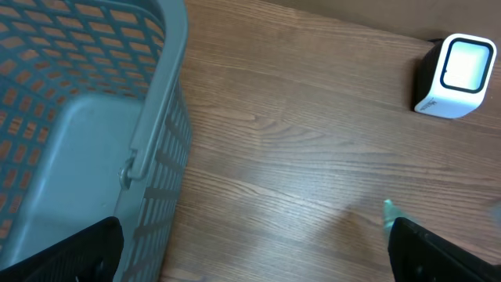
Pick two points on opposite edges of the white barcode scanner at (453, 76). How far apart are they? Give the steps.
Physical size ≈ 14.0 cm
Edge pixels: (443, 116), (464, 34)
Size in pixels = √((464 - 443)² + (116 - 34)²) = 85 px
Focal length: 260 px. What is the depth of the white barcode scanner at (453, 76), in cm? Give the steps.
Distance from the camera = focal length · physical size / size in pixels = 260 · 14.0 / 85 = 42.8 cm
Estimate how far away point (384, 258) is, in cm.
8.9
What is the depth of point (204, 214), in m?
0.432
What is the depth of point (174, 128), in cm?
29.7
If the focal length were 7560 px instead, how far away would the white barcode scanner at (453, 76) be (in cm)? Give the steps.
Distance from the camera = focal length · physical size / size in pixels = 7560 · 14.0 / 85 = 1245.2 cm
